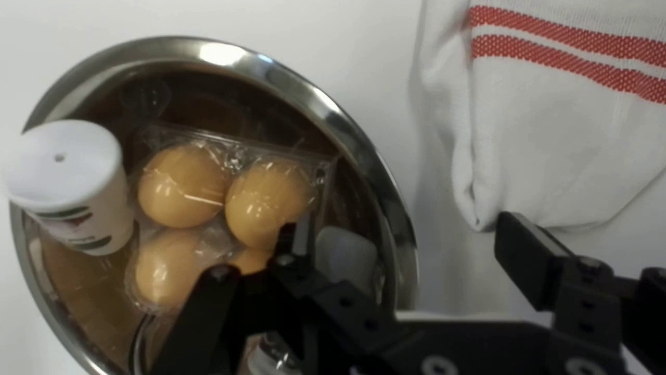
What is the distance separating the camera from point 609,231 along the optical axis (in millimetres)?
198

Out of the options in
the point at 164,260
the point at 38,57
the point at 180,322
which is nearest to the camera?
the point at 180,322

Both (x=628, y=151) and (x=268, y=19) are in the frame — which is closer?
(x=628, y=151)

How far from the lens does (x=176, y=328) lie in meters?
0.091

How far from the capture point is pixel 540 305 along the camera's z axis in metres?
0.132

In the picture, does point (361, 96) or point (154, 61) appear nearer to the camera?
point (154, 61)

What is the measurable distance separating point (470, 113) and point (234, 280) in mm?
128

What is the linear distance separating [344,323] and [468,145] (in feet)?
0.400

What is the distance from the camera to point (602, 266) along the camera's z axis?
0.123 metres

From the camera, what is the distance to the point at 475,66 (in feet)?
0.554

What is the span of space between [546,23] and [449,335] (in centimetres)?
14.2

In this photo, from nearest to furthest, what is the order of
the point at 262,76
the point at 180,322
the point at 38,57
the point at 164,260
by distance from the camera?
1. the point at 180,322
2. the point at 262,76
3. the point at 164,260
4. the point at 38,57

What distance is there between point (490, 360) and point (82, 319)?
0.716ft

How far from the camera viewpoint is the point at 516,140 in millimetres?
171

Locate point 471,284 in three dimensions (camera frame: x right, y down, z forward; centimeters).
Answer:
(8.1, 5.6, 22.4)

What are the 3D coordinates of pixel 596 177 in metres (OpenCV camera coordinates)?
(0.118, -0.005, 0.172)

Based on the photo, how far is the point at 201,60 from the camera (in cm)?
16.1

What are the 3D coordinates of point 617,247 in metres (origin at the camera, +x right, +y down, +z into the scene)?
(0.148, 0.031, 0.199)

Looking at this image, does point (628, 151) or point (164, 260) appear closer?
point (628, 151)

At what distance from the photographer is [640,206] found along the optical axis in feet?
0.628

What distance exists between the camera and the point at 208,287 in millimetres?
104

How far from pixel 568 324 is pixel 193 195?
0.164 metres

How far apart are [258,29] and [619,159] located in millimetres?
189
